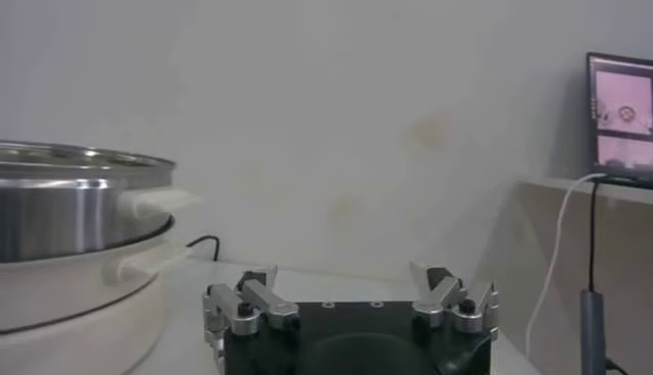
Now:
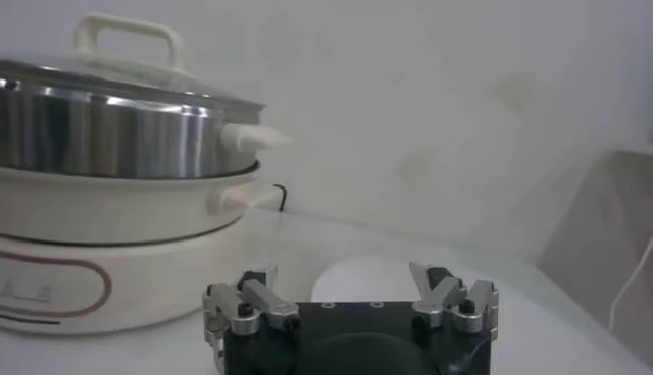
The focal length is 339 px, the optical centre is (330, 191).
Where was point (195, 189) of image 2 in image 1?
[94, 261]
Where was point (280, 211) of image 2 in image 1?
[214, 260]
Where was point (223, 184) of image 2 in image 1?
[126, 253]
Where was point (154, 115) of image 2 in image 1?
[42, 192]
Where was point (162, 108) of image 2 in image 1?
[53, 184]
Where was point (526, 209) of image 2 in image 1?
[451, 240]
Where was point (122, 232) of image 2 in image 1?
[6, 318]
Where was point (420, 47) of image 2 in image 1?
[341, 96]
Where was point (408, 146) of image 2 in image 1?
[337, 188]
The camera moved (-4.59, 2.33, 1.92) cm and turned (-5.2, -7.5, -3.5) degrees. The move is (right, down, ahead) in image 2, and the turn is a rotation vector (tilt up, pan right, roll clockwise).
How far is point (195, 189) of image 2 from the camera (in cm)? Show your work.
Match in image 1: (94, 261)
Lens distortion: small
With the camera's turn undone = (94, 261) rotated by (5.2, 7.5, 3.5) degrees = (154, 213)
Shift in x = 154 - 195 = -41 px
Pixels from centre = 154 - 330 = -176 px
Depth = (focal length * move right - pixels from centre * move ahead) / shift = (339 * (-4.59) - (-176) * 1.92) / (-41) = (-1556.01 - (-337.92)) / (-41) = -1218.09 / (-41) = 29.7 cm
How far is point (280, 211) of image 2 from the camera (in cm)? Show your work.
Match in image 1: (214, 260)
Lens distortion: small
With the camera's turn undone = (214, 260) rotated by (5.2, 7.5, 3.5) degrees = (260, 221)
Shift in x = 260 - 280 = -20 px
Pixels from centre = 260 - 330 = -70 px
Depth = (focal length * move right - pixels from centre * move ahead) / shift = (339 * (-4.59) - (-70) * 1.92) / (-20) = (-1556.01 - (-134.4)) / (-20) = -1421.61 / (-20) = 71.1 cm
